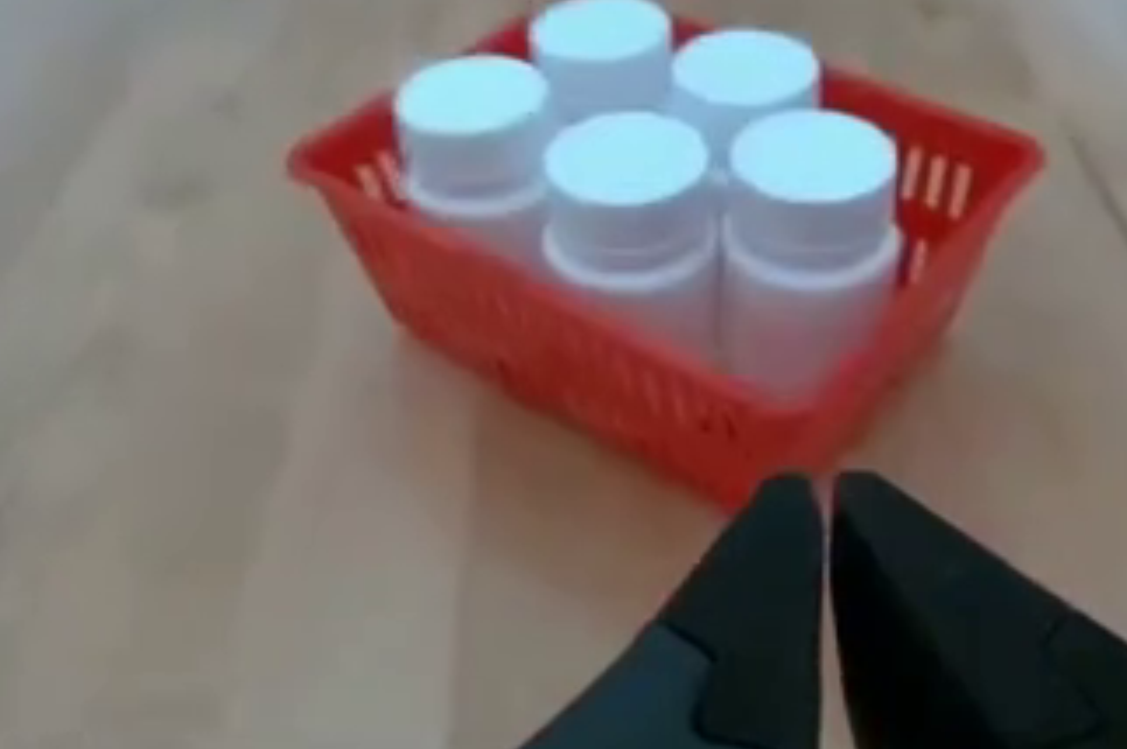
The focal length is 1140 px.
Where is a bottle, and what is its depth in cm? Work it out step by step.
Location: (813, 239)
Edges: (726, 255), (897, 255)
Apparent span = 897 - 726 = 171 px
Actual span ~ 3.7 cm
Depth = focal length * actual span / apparent span = 1140 * 3.7 / 171 = 24.7 cm
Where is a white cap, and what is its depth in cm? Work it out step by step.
Location: (603, 40)
Edges: (537, 65), (669, 43)
Apparent span = sqrt((669 - 537)**2 + (65 - 43)**2) = 134 px
Actual span ~ 3.2 cm
Depth = focal length * actual span / apparent span = 1140 * 3.2 / 134 = 27.2 cm
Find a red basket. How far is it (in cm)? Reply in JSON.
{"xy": [572, 362], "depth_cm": 24.9}
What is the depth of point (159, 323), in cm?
31.3
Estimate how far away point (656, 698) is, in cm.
6.4
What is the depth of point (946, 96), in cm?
39.5
